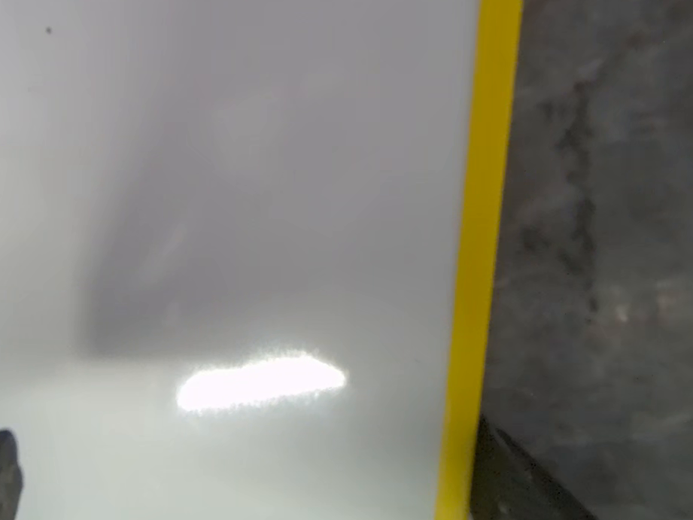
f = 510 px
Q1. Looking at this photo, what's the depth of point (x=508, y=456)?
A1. 10.3 cm

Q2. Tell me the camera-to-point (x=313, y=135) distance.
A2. 8.9 cm

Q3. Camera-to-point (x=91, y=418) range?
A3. 11.5 cm

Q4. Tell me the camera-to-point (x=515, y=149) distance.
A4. 8.9 cm

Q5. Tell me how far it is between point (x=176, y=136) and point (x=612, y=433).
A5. 9.1 cm

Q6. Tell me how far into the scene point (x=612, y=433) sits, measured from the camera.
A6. 10.5 cm

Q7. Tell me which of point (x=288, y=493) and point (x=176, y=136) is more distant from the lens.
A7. point (x=288, y=493)

